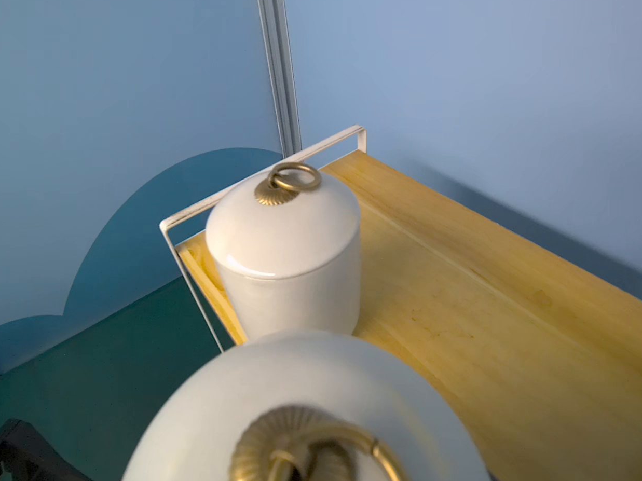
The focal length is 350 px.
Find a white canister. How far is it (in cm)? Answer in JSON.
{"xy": [284, 244], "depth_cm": 14.4}
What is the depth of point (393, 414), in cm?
7.2
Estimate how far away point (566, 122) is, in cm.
32.0
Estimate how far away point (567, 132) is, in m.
0.324
